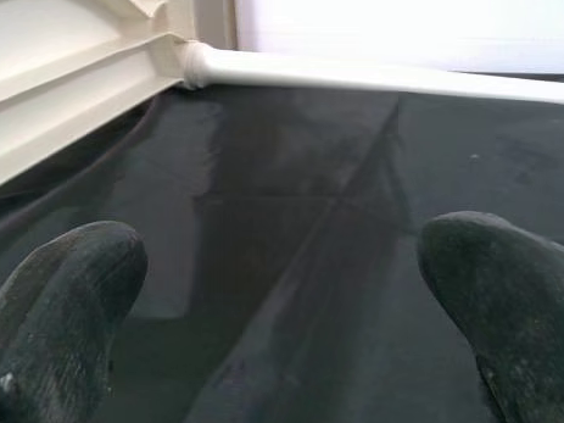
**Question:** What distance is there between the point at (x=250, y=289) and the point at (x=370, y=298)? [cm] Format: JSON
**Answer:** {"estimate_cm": 5.2}

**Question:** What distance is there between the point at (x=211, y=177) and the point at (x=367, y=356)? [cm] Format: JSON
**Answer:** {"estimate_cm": 17.7}

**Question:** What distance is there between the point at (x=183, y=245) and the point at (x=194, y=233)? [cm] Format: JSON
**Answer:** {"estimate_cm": 1.3}

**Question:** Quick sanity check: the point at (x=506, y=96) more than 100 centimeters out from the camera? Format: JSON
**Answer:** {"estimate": false}

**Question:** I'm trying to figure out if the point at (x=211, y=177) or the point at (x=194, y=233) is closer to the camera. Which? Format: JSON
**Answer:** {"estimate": "point at (x=194, y=233)"}

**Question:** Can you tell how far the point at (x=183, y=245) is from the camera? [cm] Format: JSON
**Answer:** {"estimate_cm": 25.3}

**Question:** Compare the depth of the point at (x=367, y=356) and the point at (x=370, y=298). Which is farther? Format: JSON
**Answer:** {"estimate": "point at (x=370, y=298)"}

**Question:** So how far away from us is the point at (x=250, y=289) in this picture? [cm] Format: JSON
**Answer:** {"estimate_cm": 22.1}

